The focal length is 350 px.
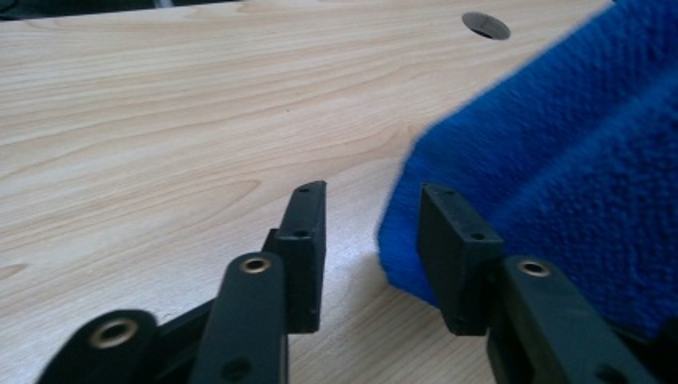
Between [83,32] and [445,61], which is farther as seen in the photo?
[445,61]

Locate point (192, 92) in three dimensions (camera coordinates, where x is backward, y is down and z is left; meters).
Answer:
(-0.208, -0.060, 0.088)

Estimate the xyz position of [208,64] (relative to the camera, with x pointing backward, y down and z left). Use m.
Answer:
(-0.226, -0.084, 0.086)

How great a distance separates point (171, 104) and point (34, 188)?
0.254 ft

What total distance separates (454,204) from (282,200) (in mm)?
103

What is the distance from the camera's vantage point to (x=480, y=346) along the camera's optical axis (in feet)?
0.487

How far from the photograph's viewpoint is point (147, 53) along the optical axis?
0.222 metres

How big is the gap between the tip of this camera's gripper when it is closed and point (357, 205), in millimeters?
68

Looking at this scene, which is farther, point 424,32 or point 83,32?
point 424,32

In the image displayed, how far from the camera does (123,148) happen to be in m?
0.176

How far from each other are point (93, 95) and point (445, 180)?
0.195 metres

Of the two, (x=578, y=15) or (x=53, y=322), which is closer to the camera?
(x=53, y=322)

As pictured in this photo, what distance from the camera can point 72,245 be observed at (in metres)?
0.143

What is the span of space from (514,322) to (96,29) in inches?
11.19

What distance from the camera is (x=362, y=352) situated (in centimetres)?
13.9

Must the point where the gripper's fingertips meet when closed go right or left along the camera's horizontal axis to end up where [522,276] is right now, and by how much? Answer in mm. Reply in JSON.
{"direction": "right", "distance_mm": 24}

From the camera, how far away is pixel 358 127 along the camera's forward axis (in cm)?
21.6

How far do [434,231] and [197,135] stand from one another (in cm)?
14.9

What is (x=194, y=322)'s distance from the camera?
0.063 meters

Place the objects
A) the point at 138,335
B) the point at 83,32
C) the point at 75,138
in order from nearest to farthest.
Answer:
the point at 138,335, the point at 75,138, the point at 83,32

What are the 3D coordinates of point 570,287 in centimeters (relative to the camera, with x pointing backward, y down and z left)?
(-6.1, 1.7, -4.1)

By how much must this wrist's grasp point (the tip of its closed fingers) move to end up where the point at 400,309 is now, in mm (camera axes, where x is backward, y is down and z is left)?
(-39, 44, -17)

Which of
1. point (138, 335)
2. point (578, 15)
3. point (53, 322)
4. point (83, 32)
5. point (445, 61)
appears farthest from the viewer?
point (578, 15)

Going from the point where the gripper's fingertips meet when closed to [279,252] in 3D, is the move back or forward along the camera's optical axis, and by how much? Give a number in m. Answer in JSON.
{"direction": "back", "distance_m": 0.038}

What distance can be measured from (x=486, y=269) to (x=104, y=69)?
0.771 ft

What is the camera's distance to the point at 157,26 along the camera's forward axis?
240 mm

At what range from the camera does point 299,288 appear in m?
0.077
